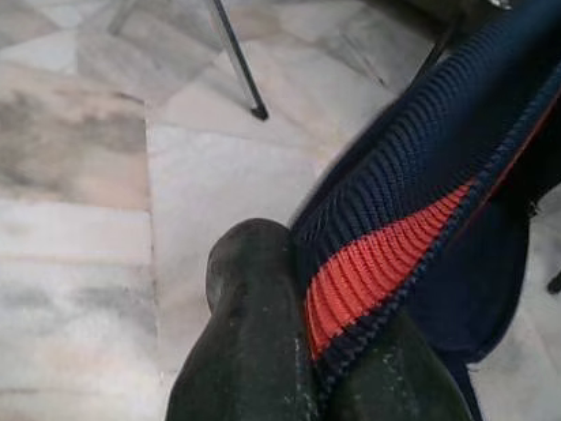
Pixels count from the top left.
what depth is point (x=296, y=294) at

7 centimeters

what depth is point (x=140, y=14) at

127 centimeters

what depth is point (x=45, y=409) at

71 centimeters

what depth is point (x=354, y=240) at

7 centimeters

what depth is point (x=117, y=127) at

104 centimeters

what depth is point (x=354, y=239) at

7 centimeters

